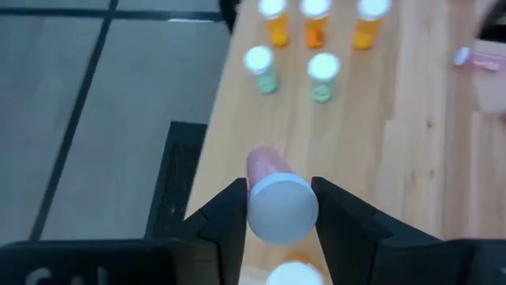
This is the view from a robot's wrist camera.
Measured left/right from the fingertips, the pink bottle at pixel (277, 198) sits 0.2 cm left.
